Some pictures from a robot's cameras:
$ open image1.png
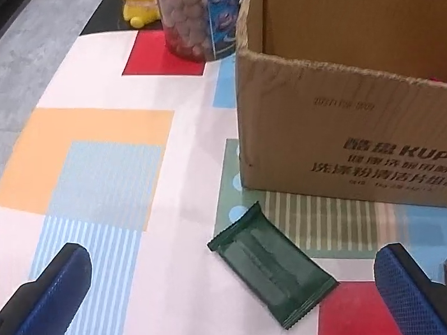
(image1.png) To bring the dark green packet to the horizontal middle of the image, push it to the left.
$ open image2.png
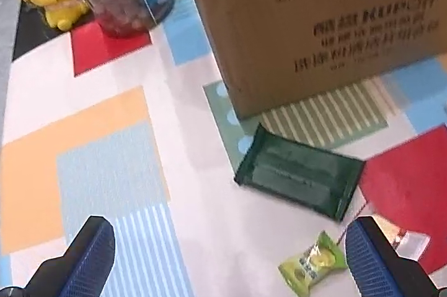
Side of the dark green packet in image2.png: right.
